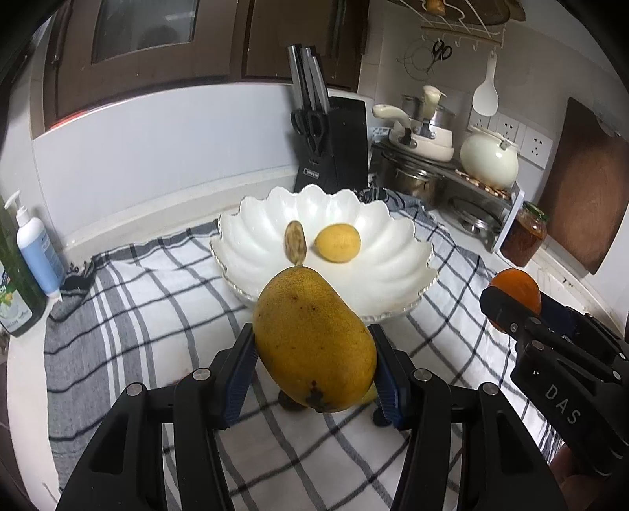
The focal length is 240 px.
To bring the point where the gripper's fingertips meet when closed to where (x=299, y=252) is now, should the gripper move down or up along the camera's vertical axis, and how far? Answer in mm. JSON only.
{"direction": "up", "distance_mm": 55}

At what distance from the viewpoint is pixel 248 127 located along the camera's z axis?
39.6 cm

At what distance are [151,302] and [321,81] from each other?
412mm

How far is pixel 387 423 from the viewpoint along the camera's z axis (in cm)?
18.6

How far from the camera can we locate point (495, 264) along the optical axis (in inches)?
16.84

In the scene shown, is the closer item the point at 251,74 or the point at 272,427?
the point at 272,427

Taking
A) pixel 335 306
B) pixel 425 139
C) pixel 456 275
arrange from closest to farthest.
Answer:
pixel 335 306, pixel 456 275, pixel 425 139

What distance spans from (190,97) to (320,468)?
0.515 m

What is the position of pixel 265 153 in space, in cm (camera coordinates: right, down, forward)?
(-9.5, -23.7, 45.9)

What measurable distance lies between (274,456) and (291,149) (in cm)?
53.9

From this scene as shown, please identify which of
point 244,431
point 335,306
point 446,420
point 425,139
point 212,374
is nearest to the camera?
point 446,420

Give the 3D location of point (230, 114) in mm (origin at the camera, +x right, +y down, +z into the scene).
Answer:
(-146, -275, 358)

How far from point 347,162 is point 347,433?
45.7 cm

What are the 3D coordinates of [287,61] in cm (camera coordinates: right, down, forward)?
(-5.4, -46.6, 39.8)

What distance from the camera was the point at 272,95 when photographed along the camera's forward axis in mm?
381

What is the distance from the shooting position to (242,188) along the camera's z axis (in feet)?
1.497

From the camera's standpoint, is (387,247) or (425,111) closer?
(387,247)

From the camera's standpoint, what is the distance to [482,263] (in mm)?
372

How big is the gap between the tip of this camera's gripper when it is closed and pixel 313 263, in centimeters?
21.8

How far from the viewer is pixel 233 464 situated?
0.147 m

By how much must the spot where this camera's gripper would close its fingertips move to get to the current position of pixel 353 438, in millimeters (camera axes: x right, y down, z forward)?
(38, 120, 47)

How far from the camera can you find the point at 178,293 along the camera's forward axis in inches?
11.11

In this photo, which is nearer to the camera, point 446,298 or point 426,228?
point 446,298

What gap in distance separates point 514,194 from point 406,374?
0.582m

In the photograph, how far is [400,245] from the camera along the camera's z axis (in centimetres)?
35.3

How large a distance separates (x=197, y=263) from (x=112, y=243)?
18.8 centimetres

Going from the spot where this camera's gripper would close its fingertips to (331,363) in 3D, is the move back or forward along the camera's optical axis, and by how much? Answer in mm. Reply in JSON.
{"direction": "back", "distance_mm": 47}
